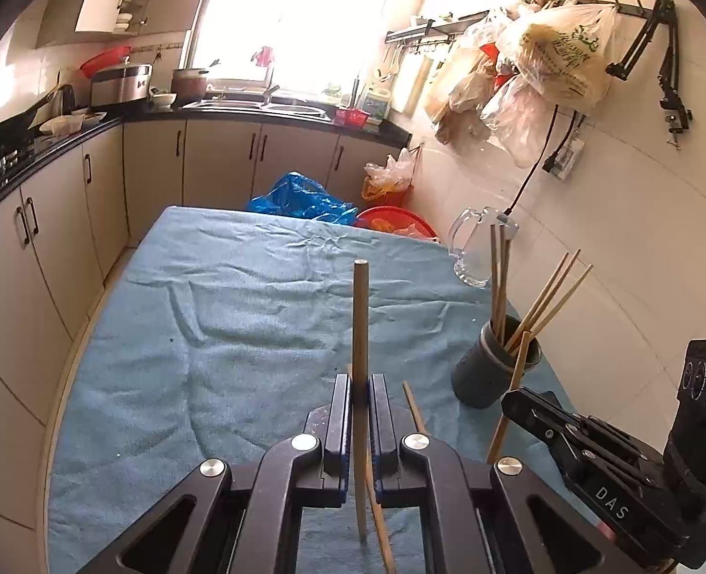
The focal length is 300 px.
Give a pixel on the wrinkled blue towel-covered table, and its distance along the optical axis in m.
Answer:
(216,322), 0.329 m

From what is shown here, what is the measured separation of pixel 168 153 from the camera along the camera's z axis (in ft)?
3.670

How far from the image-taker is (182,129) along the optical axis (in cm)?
106.8

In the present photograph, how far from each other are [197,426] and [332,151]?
4.404ft

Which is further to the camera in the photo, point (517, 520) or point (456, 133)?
point (456, 133)

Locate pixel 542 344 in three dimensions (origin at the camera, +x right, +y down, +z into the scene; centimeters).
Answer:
(44.9, 13.1, 59.5)

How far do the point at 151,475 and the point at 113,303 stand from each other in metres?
0.226

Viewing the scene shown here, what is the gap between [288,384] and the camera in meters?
0.296

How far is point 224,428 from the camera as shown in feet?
0.771

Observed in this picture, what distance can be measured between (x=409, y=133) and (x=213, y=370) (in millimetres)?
1427

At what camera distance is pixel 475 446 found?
28.9 centimetres

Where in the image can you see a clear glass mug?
(475, 249)

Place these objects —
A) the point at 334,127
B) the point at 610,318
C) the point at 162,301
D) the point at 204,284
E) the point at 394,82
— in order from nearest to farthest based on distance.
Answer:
the point at 162,301
the point at 204,284
the point at 610,318
the point at 334,127
the point at 394,82

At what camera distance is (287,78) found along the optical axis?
4.851ft

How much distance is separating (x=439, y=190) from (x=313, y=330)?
91.3cm

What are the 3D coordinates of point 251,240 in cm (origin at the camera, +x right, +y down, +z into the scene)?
(-16.8, -7.8, 47.6)

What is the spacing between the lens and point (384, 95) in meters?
1.511

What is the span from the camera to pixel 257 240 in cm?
48.1

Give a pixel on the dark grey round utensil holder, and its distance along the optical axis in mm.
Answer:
(493,371), 297 mm
